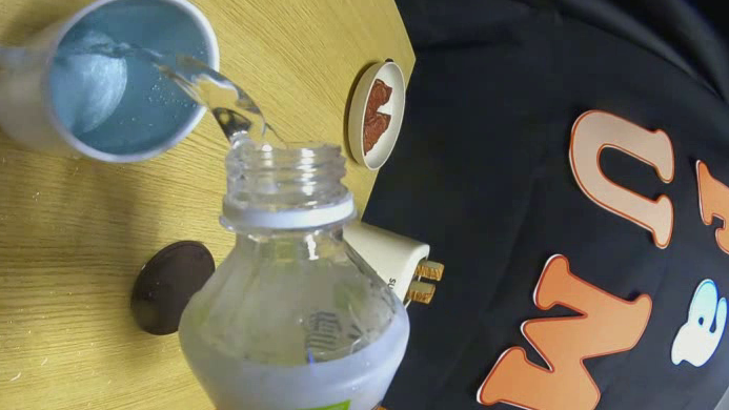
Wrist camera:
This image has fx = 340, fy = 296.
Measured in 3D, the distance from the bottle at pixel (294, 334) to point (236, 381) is 0.8 in.
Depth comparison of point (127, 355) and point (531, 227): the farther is point (531, 227).
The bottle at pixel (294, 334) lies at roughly 2.7 in from the camera.
